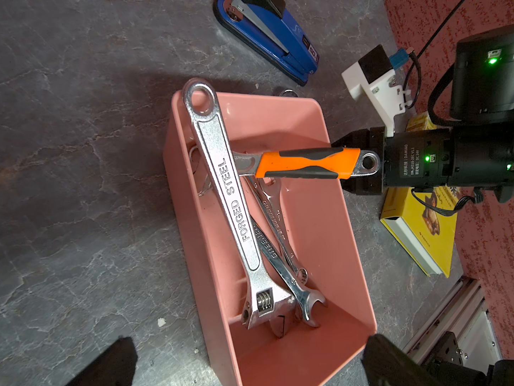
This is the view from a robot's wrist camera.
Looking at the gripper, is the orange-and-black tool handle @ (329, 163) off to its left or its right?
right
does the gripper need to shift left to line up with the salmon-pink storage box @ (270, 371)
no
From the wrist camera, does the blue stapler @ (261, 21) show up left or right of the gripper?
right
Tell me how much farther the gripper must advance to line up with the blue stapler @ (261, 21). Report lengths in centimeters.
31.0 cm
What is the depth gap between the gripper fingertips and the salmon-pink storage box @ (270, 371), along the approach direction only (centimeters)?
7.1 cm
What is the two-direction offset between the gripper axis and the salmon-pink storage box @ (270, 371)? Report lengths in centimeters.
1.8 cm to the right, then 13.3 cm down
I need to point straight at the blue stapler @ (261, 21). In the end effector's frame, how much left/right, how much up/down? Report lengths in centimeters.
1.4 cm to the right, then 15.2 cm up
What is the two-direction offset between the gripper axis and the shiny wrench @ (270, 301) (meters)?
0.021 m to the right, then 0.102 m down
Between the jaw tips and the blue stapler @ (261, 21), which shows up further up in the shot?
the blue stapler @ (261, 21)
